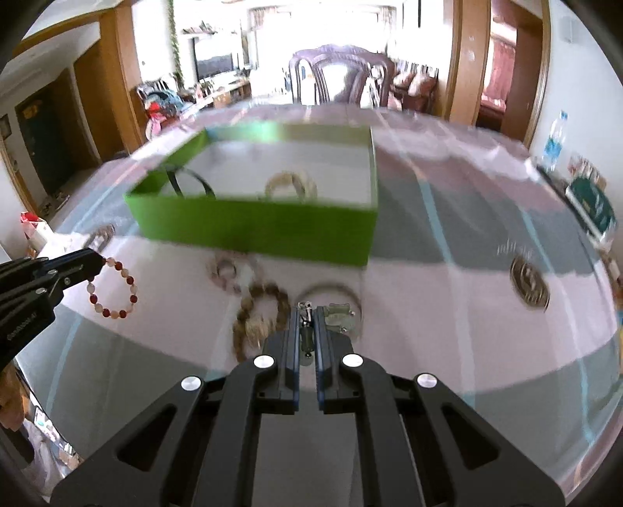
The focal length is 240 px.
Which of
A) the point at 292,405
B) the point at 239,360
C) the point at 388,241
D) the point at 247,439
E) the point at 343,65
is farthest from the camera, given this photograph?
the point at 343,65

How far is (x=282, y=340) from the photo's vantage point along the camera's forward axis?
0.306 feet

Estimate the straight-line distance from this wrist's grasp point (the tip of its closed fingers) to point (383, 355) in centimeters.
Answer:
8.5

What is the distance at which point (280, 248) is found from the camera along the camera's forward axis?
228 mm

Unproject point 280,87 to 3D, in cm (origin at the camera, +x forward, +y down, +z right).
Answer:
(393.7, -329.0, -55.2)

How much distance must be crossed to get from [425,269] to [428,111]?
2.615 meters

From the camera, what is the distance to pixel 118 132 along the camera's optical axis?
90.99 inches

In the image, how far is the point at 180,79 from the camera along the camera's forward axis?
2.650 meters

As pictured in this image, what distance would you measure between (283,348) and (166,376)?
147 mm

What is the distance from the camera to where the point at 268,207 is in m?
0.191

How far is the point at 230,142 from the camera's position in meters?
0.360

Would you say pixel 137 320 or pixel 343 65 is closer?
pixel 137 320

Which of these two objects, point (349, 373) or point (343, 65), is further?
point (343, 65)

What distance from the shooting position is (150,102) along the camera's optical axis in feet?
6.670

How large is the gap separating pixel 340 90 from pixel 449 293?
0.976 m

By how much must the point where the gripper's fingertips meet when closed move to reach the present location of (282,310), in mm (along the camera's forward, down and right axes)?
(71, 12, -23)

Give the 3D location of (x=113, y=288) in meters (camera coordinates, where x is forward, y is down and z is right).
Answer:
(0.217, 0.042, -0.234)

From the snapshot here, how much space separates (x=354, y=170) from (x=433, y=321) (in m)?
0.250

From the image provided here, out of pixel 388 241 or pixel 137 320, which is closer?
pixel 137 320

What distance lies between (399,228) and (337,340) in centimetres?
20.6

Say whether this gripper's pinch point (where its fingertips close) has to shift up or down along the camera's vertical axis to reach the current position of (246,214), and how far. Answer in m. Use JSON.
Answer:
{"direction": "up", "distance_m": 0.070}

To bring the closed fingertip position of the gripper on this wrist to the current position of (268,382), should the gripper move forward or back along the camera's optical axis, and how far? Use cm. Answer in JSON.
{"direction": "back", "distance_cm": 5.8}

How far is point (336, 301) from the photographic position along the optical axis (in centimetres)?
20.7

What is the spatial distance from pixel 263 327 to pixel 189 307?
78mm

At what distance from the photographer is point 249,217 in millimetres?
204

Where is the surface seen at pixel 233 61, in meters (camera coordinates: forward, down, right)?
(3.714, -4.103, -1.590)

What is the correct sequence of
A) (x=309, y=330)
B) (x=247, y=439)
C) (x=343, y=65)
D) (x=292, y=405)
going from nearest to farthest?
(x=247, y=439), (x=292, y=405), (x=309, y=330), (x=343, y=65)
